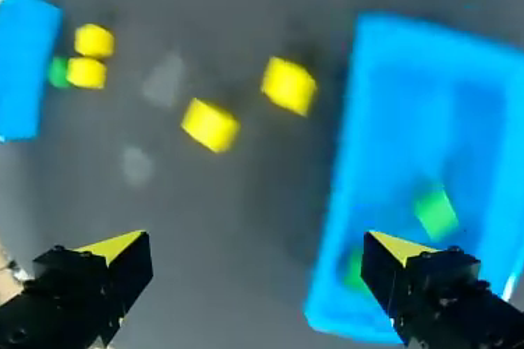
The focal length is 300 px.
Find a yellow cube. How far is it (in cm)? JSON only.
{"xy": [287, 85], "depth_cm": 24.0}
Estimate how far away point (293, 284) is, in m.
0.268
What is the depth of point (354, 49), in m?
0.253
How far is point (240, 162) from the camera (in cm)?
28.4
